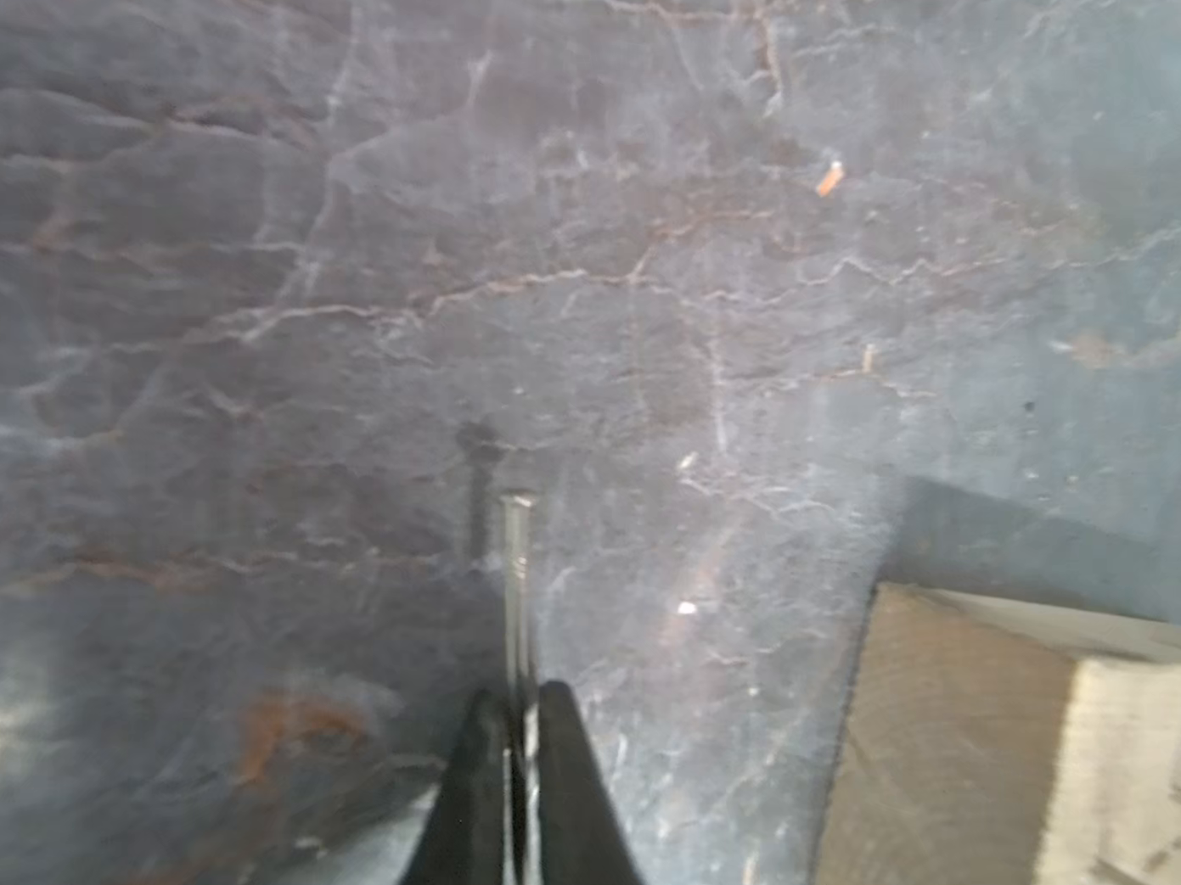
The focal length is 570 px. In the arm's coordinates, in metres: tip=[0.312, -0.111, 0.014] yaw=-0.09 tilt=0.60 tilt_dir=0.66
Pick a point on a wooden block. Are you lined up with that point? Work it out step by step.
Wooden block: at (1003, 809)
Where the gripper would land if lowered straight down: (513, 718)
Gap right in the image ≈ 0.092 m
Gap up in the image ≈ -0.026 m
Image right, in the arm's axes = (cos(yaw), sin(yaw)) = (cos(-0.09), sin(-0.09)) = (0.996, -0.090)
Image up, in the arm's axes = (-sin(yaw), cos(yaw)) = (0.090, 0.996)
Move = gap right × image right + gap up × image up = 0.092 × (0.996, -0.090) + (-0.026) × (0.090, 0.996) = (0.089, -0.034) m
Target = tip + move = (0.312, -0.111) + (0.089, -0.034) = (0.401, -0.145) m
Length of the move = √(0.089² + (-0.034)²) = 0.095 m
Lined up (within 0.02 m)? 0.095 ≥ 0.02, so no
